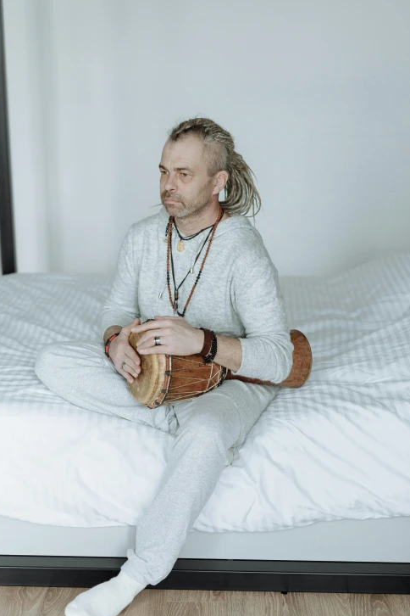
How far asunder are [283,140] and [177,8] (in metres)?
0.88

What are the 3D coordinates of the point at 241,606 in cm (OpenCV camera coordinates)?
(9, 76, 181)

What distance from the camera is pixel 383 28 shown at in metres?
3.67

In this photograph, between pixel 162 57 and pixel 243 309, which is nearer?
pixel 243 309

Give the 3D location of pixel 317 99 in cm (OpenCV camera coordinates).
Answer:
(60, -111, 382)

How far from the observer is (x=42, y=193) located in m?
4.16

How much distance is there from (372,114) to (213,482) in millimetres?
2690

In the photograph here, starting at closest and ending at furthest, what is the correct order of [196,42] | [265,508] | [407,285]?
[265,508] < [407,285] < [196,42]

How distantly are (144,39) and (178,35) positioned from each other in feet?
0.61

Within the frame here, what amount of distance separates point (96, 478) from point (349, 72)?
2758 mm

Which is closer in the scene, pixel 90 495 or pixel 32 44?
pixel 90 495

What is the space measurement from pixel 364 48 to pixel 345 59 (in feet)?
0.36

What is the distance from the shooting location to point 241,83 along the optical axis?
3834 millimetres

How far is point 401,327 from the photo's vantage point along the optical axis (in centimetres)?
224

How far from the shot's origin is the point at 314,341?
2340mm

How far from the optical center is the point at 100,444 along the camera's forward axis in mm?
1798

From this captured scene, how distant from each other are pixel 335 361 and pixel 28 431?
0.91m

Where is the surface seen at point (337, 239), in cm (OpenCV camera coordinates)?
(75, -38, 403)

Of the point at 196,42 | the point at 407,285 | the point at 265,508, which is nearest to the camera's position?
the point at 265,508

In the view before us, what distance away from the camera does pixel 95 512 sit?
1.80 meters

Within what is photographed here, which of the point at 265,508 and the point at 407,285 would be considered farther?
the point at 407,285

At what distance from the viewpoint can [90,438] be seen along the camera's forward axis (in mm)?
1805

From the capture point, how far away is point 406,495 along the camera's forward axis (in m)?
1.81
